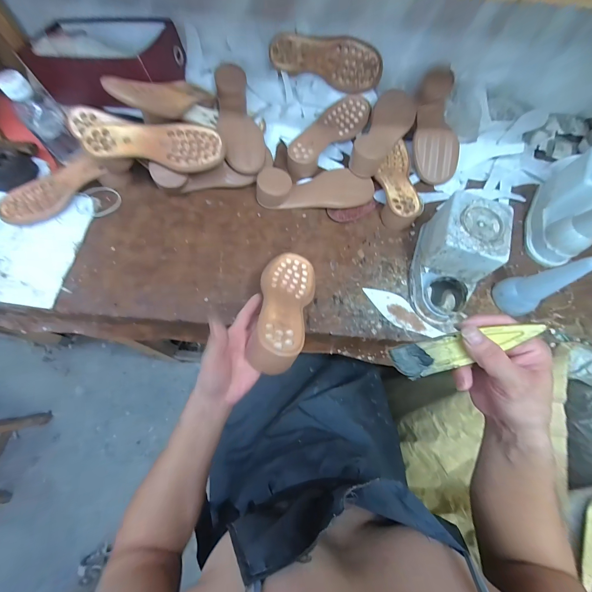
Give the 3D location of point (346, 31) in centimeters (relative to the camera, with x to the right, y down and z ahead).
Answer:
(10.6, -55.6, 56.5)

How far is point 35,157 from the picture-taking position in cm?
56.3

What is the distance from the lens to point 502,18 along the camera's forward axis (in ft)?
1.779

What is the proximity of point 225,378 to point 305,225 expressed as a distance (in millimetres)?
341

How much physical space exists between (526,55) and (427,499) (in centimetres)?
98.6

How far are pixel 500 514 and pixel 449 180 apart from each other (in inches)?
23.03

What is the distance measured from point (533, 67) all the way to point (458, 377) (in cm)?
80.6

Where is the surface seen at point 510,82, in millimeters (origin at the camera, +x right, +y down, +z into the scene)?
(520, -516, 651)

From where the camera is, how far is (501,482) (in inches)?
11.41

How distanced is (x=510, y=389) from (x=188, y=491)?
0.373 metres

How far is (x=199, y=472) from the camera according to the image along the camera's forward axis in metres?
0.342

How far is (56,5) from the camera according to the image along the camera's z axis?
1.863 ft

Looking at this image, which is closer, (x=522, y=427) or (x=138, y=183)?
(x=522, y=427)

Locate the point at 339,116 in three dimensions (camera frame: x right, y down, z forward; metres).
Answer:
(0.099, -0.410, 0.613)

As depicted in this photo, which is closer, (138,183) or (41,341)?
(138,183)

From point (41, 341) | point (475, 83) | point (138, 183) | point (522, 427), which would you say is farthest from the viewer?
point (41, 341)

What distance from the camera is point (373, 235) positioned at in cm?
54.5

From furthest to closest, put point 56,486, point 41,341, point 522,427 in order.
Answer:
point 41,341 > point 56,486 > point 522,427

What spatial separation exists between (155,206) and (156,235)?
68mm

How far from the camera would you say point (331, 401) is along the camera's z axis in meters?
0.542

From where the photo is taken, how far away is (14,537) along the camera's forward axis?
3.034 feet

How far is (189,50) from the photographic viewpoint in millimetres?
582

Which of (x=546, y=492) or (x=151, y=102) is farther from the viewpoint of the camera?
(x=151, y=102)
